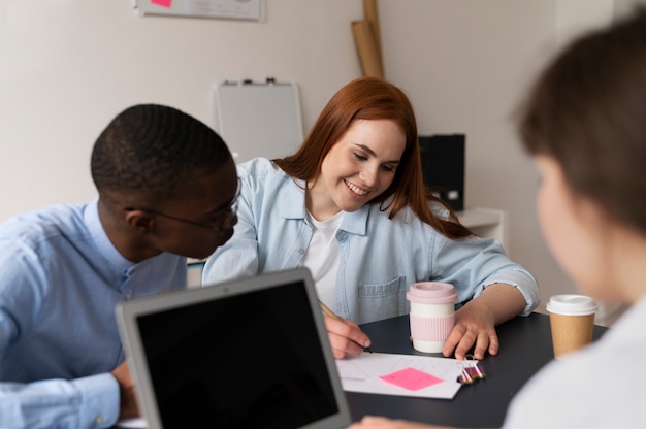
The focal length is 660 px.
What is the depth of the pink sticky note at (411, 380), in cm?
107.9
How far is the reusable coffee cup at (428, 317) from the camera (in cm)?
121.6
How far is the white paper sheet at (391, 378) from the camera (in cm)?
111.1
